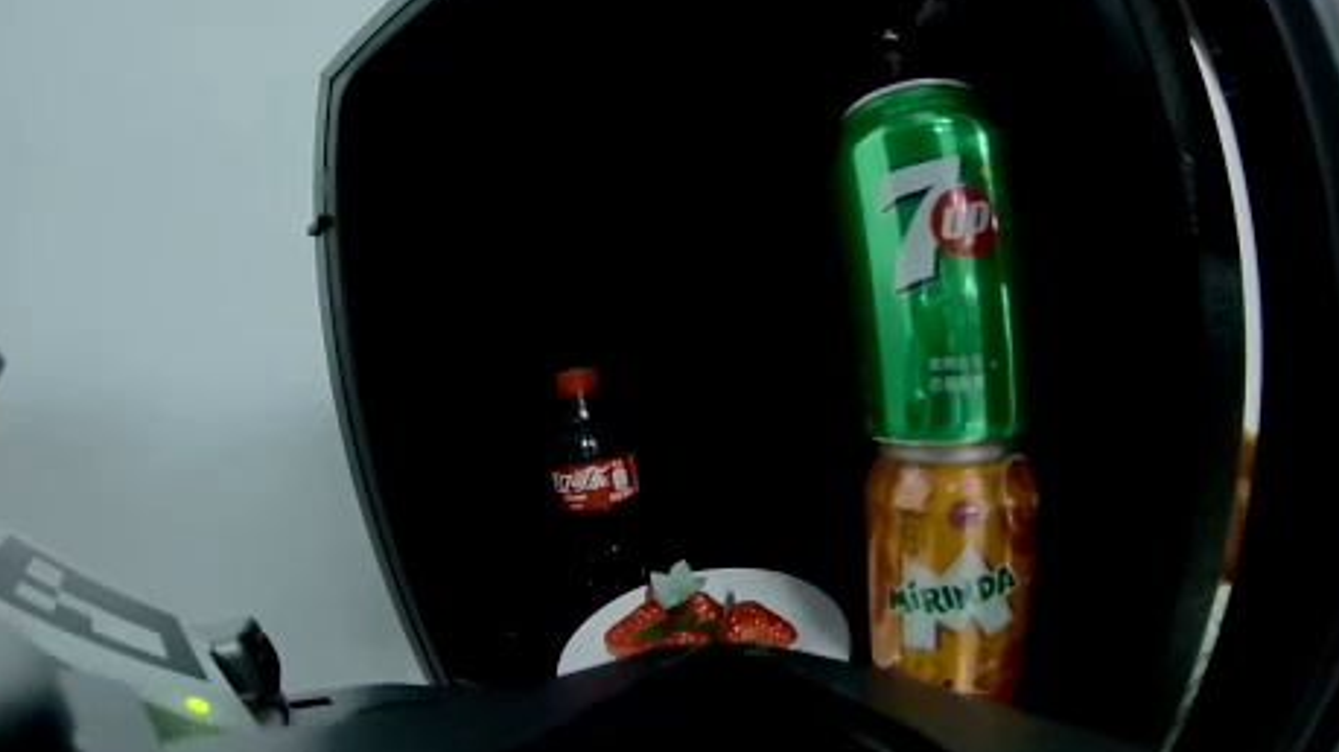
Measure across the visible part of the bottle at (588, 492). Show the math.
Physical size ≈ 5.0 cm
Edges: (556, 495), (637, 488)
Apparent size = √((637 - 556)² + (495 - 488)²) = 81 px
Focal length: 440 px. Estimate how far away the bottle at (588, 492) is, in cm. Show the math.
Depth = focal length · physical size / apparent size = 440 · 5.0 / 81 = 27.2 cm
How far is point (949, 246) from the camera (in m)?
0.099
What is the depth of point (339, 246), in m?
0.153
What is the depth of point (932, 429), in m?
0.112
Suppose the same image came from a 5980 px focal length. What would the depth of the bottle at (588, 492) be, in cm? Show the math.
Depth = focal length · physical size / apparent size = 5980 · 5.0 / 81 = 369.1 cm
